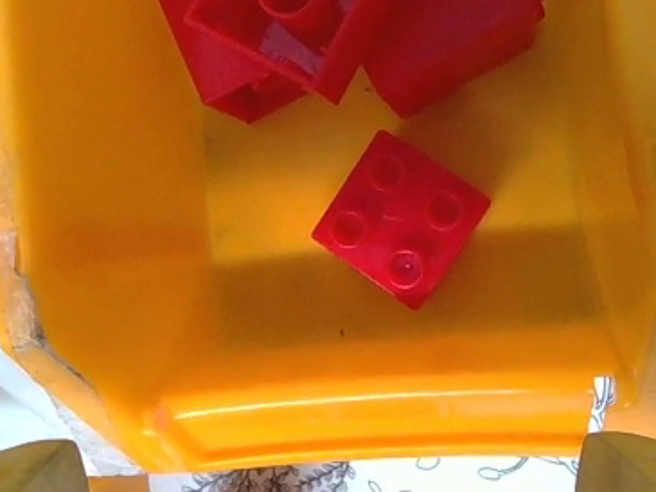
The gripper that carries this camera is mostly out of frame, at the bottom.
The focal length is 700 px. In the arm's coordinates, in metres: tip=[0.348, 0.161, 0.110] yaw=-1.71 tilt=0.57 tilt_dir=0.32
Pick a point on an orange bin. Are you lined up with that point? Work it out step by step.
Orange bin: pixel (87, 131)
Spot straight below the gripper: (400, 393)
Error right in the picture ≈ -0.062 m
Error up in the picture ≈ 0.056 m
Picture right, in the arm's axes = (cos(yaw), sin(yaw)) = (cos(-1.71), sin(-1.71)) = (-0.139, -0.990)
Picture up, in the arm's axes = (-sin(yaw), cos(yaw)) = (0.990, -0.139)
Move = error right * picture right + error up * picture up = -0.062 * (-0.139, -0.990) + 0.056 * (0.990, -0.139) = (0.064, 0.054) m
New position = tip + move = (0.348, 0.161) + (0.064, 0.054) = (0.412, 0.215) m
Length of the move = sqrt(0.064^2 + 0.054^2) = 0.084 m
Lined up (within 0.02 m)? 0.084 >= 0.02, so no
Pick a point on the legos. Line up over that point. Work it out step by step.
Legos: pixel (401, 218)
Spot straight below the gripper: (400, 393)
Error right in the picture ≈ -0.002 m
Error up in the picture ≈ 0.036 m
Picture right, in the arm's axes = (cos(yaw), sin(yaw)) = (cos(-1.71), sin(-1.71)) = (-0.139, -0.990)
Picture up, in the arm's axes = (-sin(yaw), cos(yaw)) = (0.990, -0.139)
Move = error right * picture right + error up * picture up = -0.002 * (-0.139, -0.990) + 0.036 * (0.990, -0.139) = (0.036, -0.003) m
New position = tip + move = (0.348, 0.161) + (0.036, -0.003) = (0.384, 0.158) m
Length of the move = sqrt(0.036^2 + (-0.003)^2) = 0.036 m
Lined up before the move (within 0.02 m)? 0.036 >= 0.02, so no
